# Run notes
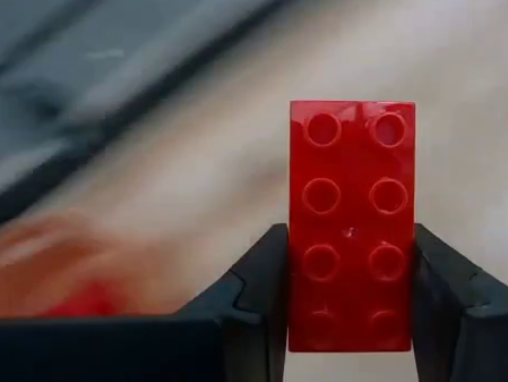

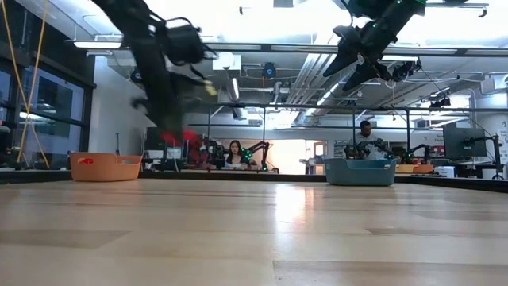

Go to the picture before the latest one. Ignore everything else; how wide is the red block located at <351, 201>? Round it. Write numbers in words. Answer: three centimetres
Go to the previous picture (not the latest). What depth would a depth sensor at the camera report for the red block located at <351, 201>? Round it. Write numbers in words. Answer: nine centimetres
